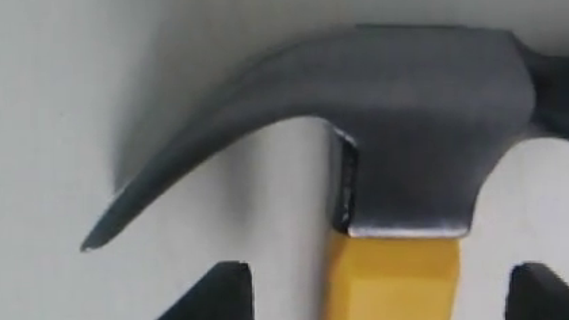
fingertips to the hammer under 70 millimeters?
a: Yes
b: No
a
